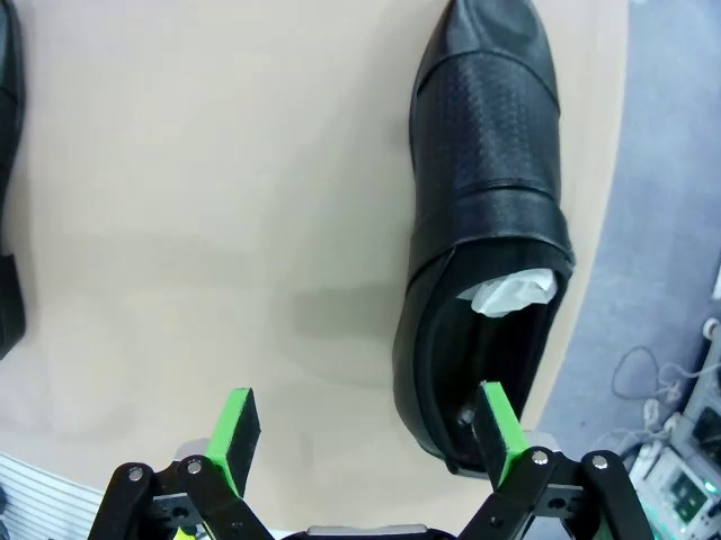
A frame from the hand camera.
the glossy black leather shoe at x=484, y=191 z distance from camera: 6 in
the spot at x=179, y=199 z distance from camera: 9 in
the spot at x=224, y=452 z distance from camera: 4 in
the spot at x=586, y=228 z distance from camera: 10 in
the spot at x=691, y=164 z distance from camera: 45 in
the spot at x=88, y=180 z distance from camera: 9 in
